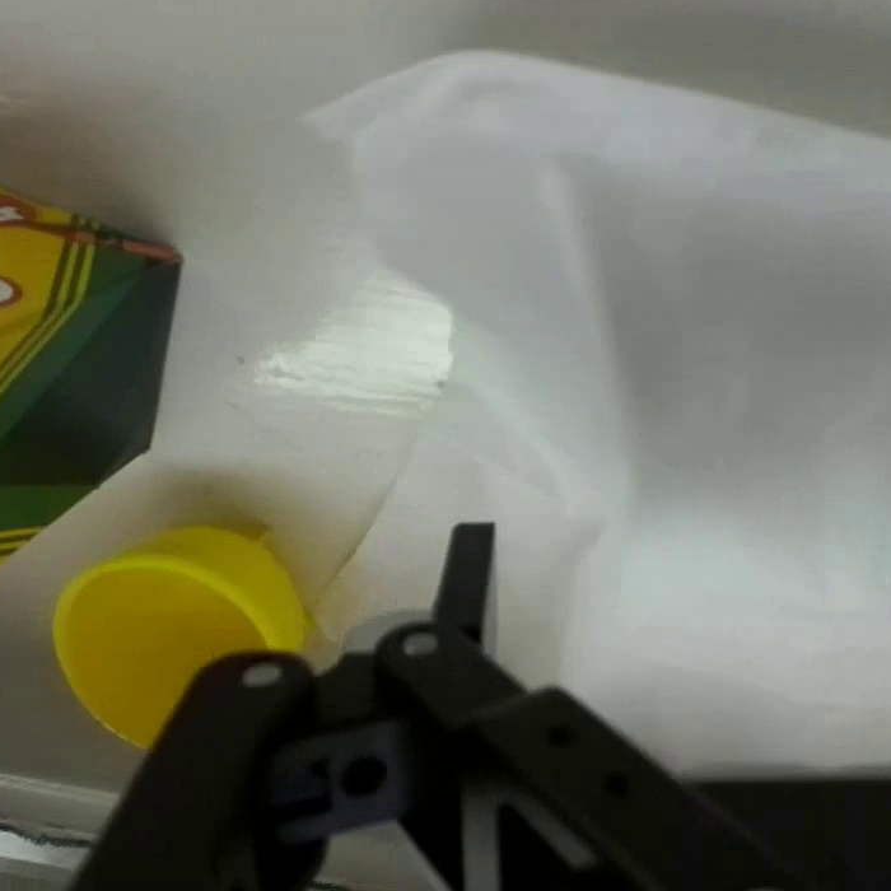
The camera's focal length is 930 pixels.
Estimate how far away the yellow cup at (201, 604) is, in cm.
22.7
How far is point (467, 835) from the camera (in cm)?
9.9
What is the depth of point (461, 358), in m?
0.219
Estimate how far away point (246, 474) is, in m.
0.242
